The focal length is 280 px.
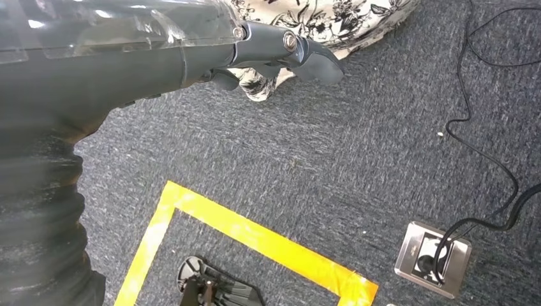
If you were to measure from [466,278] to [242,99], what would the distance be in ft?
2.058

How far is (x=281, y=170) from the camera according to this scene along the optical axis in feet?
2.187

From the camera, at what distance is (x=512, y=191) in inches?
20.66

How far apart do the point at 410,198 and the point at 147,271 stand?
0.673 meters

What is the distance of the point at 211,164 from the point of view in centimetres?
72.6

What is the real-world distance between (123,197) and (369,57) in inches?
30.21

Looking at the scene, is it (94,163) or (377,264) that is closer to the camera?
(377,264)

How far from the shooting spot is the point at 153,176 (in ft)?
2.540

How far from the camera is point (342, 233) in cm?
60.0

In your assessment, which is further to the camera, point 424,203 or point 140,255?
point 140,255

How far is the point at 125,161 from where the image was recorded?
816mm

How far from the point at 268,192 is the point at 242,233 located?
0.117 meters

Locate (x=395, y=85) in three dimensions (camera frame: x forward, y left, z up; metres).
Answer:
(0.633, -0.288, 0.153)

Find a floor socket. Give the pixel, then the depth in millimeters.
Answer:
(434,258), 530 millimeters

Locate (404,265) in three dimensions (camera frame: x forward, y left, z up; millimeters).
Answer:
(549, -268, -230)

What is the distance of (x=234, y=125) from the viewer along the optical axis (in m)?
0.729

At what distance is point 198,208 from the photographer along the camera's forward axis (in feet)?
2.334
